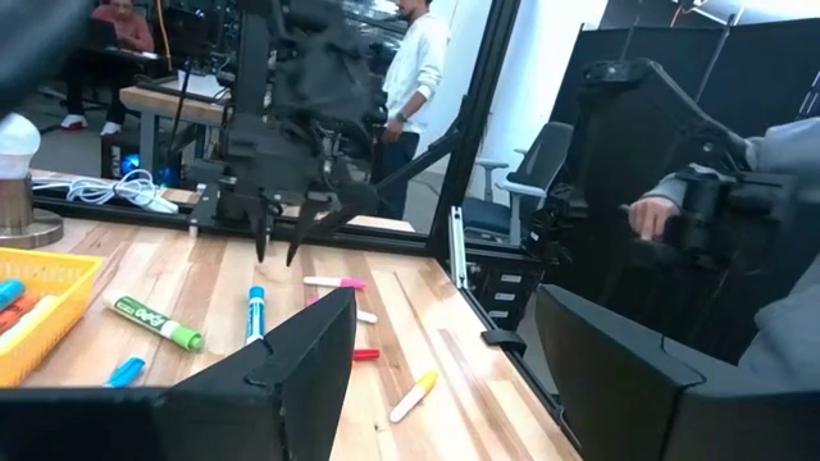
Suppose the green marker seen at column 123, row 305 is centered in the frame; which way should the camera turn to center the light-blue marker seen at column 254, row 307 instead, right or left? right
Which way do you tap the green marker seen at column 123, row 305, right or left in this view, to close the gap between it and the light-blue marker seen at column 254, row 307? right
